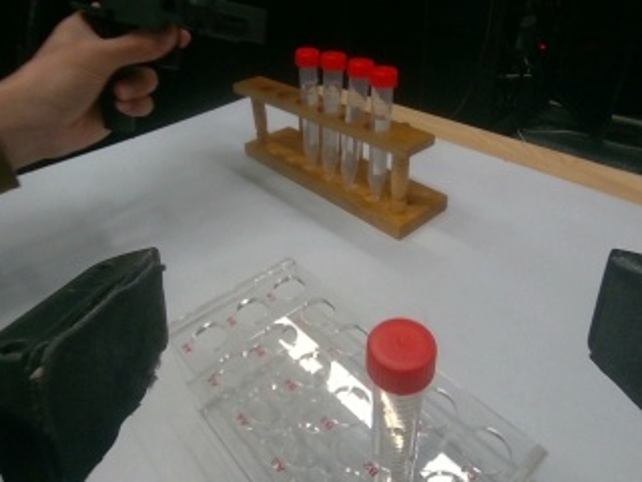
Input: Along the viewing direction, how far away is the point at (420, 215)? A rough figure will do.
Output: Around 38 cm
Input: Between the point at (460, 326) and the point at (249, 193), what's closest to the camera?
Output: The point at (460, 326)
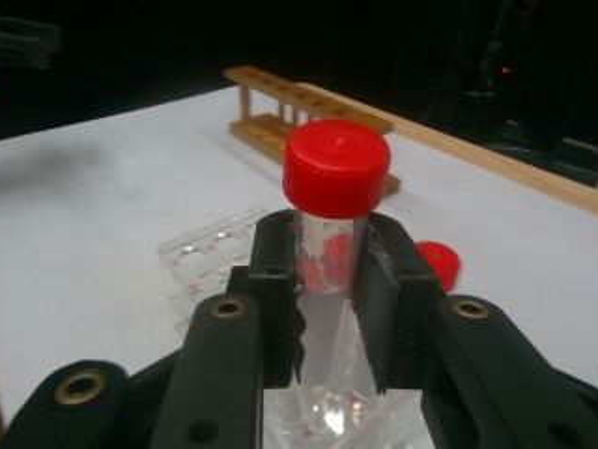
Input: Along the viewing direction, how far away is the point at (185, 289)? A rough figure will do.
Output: Around 22 cm
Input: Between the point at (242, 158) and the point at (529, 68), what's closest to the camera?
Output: The point at (242, 158)
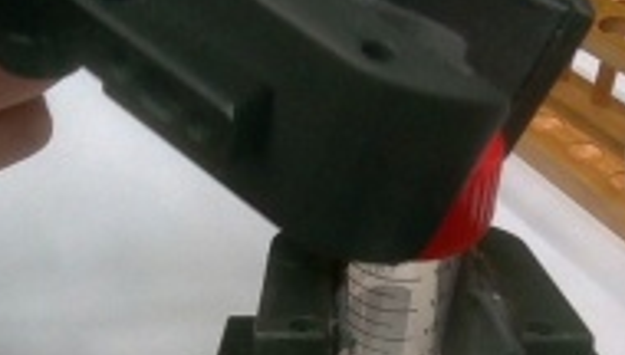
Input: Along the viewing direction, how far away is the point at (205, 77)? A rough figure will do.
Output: Around 5 cm
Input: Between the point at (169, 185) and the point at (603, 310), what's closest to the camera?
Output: The point at (603, 310)
